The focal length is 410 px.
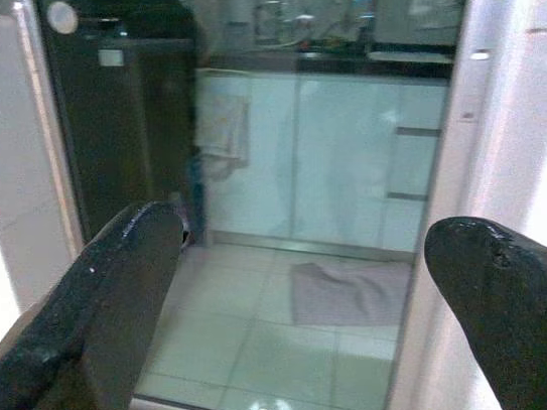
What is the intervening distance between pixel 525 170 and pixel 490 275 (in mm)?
364

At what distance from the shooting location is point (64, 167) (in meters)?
0.73

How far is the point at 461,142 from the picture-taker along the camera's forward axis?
49.3 cm

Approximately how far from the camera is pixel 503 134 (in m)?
0.43

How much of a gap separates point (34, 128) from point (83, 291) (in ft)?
2.35

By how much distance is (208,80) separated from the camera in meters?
0.84

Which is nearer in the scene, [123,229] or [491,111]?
[123,229]

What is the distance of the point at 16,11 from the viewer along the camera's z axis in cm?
60.2

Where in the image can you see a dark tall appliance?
[129, 108]

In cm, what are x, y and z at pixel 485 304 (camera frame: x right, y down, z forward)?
(4.1, 1.9, 7.9)

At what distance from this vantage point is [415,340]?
64.9cm

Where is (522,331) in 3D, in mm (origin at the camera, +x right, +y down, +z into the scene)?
(42, 21, 69)

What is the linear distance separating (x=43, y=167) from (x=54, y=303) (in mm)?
730

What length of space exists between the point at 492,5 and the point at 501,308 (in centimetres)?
45.8

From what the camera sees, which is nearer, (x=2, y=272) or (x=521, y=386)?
(x=521, y=386)

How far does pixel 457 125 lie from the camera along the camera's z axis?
1.610 ft

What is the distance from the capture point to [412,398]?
714 millimetres

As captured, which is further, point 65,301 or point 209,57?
point 209,57
